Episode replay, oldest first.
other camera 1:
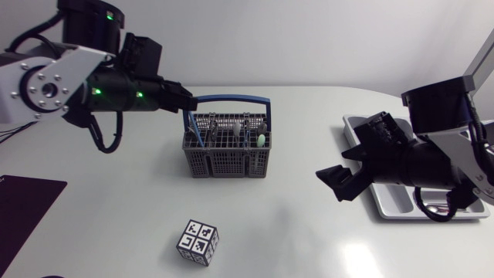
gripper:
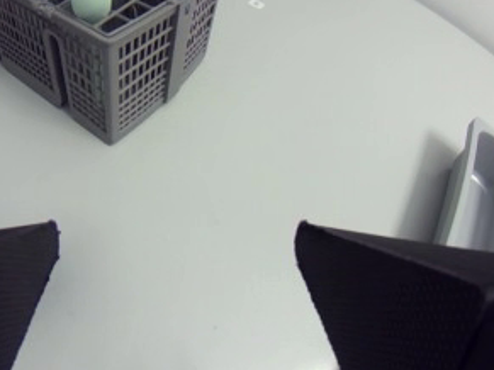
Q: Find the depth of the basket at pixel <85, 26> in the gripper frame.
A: It's 19.6 centimeters away.
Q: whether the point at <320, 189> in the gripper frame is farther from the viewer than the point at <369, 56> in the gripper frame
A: no
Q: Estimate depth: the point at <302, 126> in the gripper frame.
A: It's roughly 36.1 centimeters from the lens.
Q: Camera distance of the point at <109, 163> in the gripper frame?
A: Maybe 29.3 centimeters.
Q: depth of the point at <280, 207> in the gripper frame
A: I'd say 31.3 centimeters.
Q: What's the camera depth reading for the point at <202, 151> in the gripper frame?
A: Roughly 32.0 centimeters.
